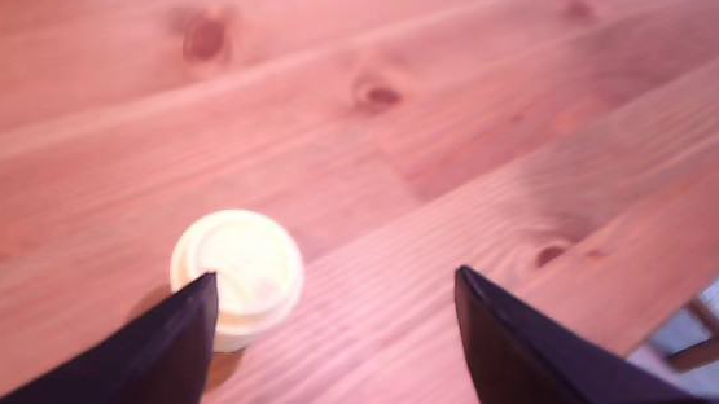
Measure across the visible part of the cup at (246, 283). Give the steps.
Physical size ≈ 3.7 cm
Edge pixels: (201, 219), (275, 324)
Size in pixels = √((275 - 201)² + (324 - 219)²) = 128 px
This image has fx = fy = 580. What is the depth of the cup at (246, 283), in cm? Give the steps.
Depth = focal length · physical size / size in pixels = 580 · 3.7 / 128 = 16.8 cm
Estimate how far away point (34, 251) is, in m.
0.193
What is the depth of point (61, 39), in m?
0.246
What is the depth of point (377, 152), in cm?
25.0
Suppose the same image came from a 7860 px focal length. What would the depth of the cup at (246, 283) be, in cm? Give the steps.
Depth = focal length · physical size / size in pixels = 7860 · 3.7 / 128 = 227.2 cm
